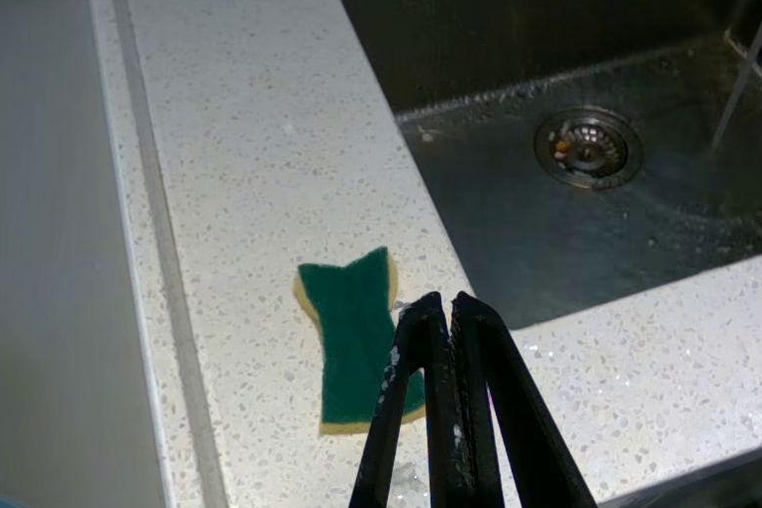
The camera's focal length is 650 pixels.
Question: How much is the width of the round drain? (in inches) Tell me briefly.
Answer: I'd put it at 4.6 inches.

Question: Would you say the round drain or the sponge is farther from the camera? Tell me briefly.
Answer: I think the round drain.

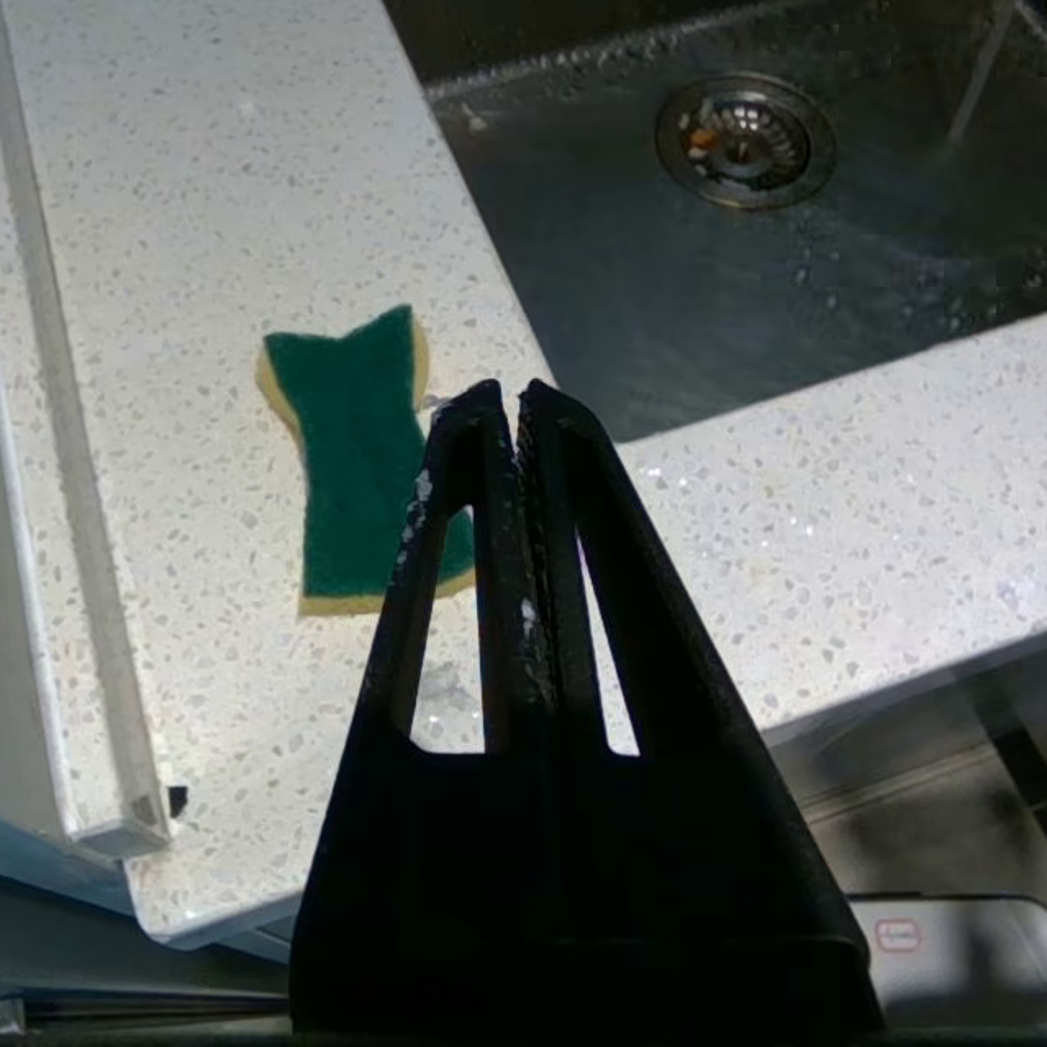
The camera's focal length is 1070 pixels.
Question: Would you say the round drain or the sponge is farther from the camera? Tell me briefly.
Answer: I think the round drain.

